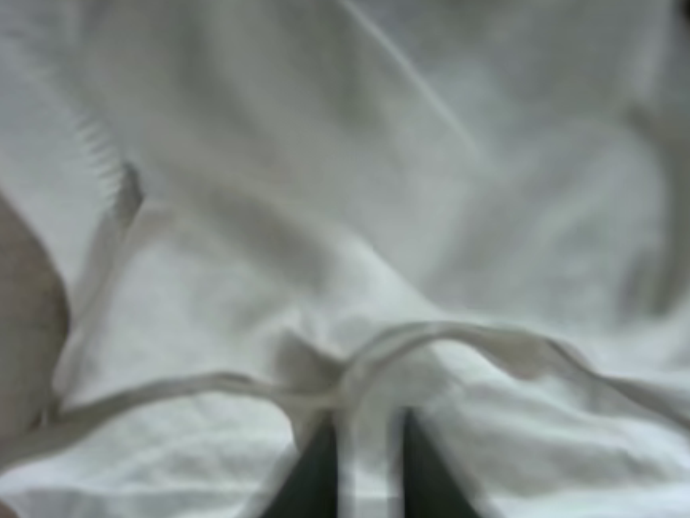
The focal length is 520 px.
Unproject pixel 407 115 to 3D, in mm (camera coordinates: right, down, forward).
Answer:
(10, -24, 86)

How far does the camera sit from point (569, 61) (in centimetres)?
8.2

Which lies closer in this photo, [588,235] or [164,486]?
[588,235]

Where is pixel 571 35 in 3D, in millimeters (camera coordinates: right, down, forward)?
(36, -36, 80)

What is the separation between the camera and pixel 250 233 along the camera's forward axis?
10.4 cm

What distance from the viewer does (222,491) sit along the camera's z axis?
0.16 m

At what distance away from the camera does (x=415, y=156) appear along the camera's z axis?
0.298 ft

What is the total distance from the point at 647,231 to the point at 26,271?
5.48 inches

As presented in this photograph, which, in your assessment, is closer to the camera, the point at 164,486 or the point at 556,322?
the point at 556,322

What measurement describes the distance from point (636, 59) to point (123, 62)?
0.279 ft

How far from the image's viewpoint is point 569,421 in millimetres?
141

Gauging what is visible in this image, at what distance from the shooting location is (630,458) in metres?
0.15

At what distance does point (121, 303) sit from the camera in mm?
116

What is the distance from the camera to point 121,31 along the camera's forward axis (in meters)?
0.08

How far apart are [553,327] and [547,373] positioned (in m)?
0.02

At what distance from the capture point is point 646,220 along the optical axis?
9.9cm

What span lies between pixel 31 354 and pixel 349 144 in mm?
113

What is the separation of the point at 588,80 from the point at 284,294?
0.235ft

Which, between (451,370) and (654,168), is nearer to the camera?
(654,168)

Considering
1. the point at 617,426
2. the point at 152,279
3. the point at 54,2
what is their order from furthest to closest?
the point at 617,426, the point at 152,279, the point at 54,2

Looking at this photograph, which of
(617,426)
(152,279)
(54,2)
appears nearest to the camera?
(54,2)

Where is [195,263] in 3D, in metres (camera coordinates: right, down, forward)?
(-0.031, 0.001, 0.109)

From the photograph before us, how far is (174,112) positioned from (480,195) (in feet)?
0.18
